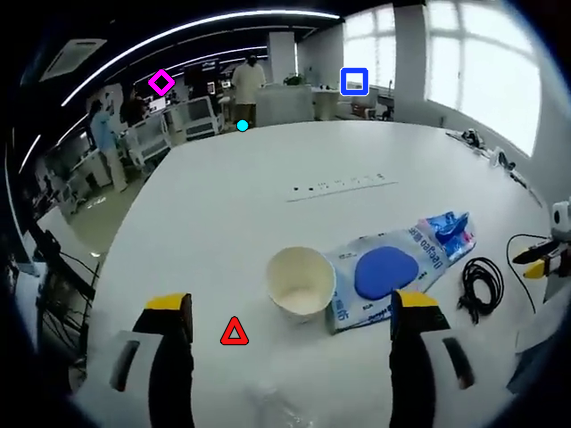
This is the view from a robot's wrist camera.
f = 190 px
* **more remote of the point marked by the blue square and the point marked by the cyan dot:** the point marked by the blue square
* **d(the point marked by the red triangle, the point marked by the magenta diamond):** 3645 millimeters
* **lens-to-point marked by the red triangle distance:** 193 millimeters
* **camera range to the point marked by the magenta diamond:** 2011 millimeters
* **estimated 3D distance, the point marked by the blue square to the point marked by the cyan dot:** 2800 millimeters
